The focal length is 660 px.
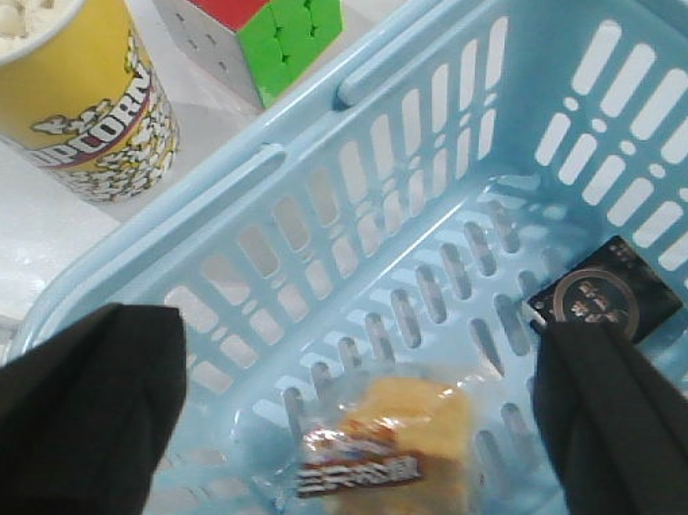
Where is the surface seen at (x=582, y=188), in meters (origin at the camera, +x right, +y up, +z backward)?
(0.143, 0.042, -0.390)

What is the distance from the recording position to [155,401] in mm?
98

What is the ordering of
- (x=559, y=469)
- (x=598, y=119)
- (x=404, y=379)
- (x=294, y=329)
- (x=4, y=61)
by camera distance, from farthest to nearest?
(x=294, y=329) → (x=404, y=379) → (x=598, y=119) → (x=4, y=61) → (x=559, y=469)

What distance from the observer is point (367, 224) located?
36.2 centimetres

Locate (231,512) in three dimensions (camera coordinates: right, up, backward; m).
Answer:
(-0.051, -0.115, -0.313)

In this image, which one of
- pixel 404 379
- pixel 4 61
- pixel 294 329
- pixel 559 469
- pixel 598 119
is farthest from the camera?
pixel 294 329

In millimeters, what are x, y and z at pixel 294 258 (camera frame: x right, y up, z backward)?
(-24, 0, -326)

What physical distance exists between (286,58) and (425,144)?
0.15 meters

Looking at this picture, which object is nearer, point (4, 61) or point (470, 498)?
point (4, 61)

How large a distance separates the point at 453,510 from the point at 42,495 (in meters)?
0.29

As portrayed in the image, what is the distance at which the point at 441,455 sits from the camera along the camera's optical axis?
1.091ft

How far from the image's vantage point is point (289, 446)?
389mm

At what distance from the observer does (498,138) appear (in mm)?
397

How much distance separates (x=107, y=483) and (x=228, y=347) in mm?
277

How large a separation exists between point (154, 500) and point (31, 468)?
19.7 cm

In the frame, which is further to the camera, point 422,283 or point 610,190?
point 422,283

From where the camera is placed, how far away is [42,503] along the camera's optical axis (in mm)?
73

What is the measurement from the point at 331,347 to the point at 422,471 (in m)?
0.10

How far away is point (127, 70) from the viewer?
35.4 centimetres

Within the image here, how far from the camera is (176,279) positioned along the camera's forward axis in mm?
264

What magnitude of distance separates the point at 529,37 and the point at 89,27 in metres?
0.21

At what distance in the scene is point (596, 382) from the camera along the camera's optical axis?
9.3cm

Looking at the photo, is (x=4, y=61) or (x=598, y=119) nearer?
(x=4, y=61)
